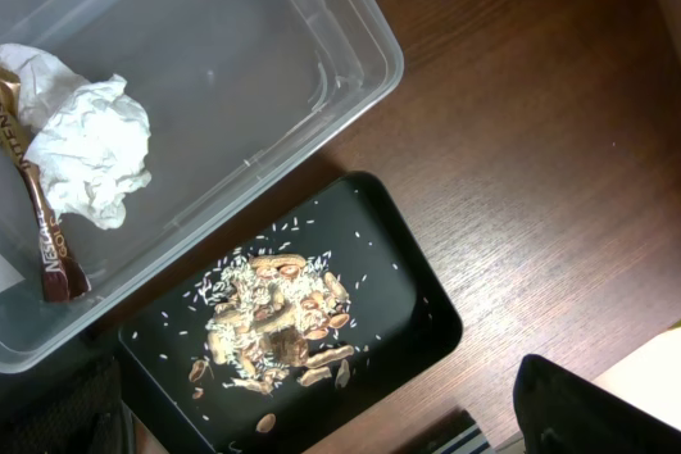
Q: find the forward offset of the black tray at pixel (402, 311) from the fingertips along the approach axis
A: 256 mm
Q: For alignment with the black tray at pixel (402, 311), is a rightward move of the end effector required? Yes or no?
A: yes
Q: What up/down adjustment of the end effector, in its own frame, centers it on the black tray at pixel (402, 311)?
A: down by 172 mm
